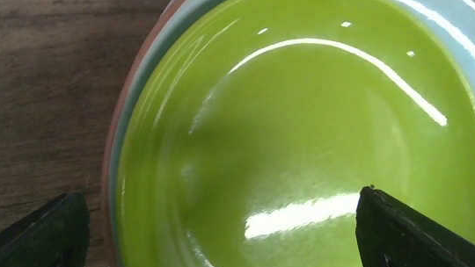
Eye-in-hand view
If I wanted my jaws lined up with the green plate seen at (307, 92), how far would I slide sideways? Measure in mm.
35 mm to the right
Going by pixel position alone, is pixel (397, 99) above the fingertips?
yes
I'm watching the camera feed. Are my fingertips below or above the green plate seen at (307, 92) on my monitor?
below
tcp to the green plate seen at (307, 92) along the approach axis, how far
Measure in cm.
roughly 5.5 cm
